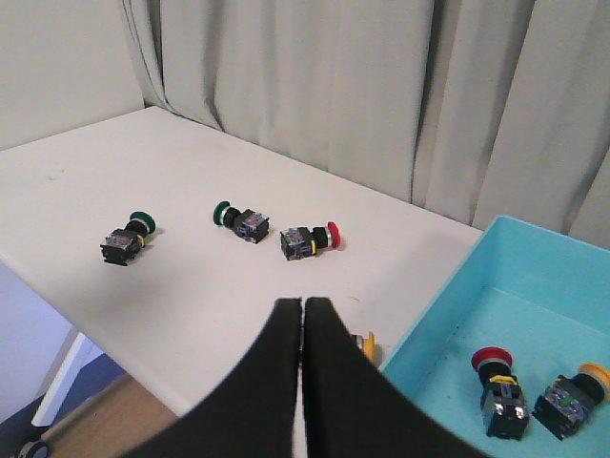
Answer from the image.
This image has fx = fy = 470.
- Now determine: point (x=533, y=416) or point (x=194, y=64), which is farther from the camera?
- point (x=194, y=64)
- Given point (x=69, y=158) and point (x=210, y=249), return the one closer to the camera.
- point (x=210, y=249)
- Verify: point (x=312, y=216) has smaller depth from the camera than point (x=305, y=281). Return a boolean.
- false
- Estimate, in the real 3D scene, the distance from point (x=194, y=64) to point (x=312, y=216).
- 398 millimeters
